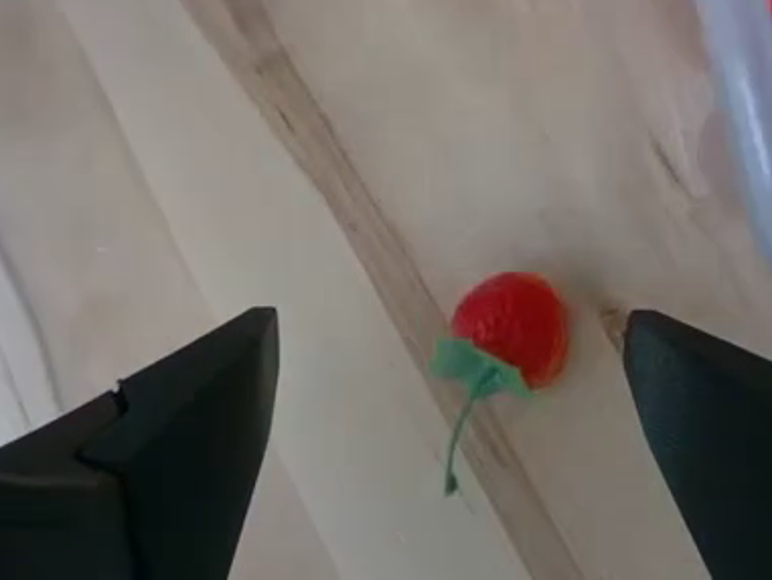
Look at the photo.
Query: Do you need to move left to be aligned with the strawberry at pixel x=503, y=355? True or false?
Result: false
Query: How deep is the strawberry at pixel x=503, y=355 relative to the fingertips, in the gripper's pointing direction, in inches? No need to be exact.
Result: 1 in
